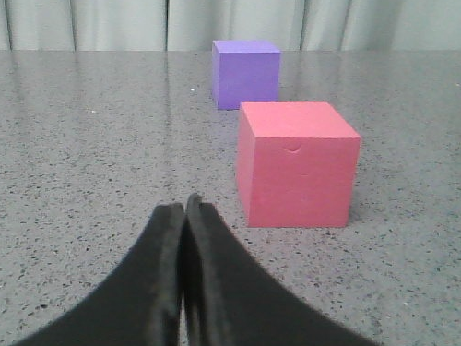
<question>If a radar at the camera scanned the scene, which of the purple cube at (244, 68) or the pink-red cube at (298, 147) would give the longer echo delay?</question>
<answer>the purple cube</answer>
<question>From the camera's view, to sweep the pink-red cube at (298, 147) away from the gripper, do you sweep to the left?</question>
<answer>no</answer>
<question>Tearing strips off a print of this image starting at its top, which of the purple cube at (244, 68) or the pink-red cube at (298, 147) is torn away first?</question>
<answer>the purple cube</answer>
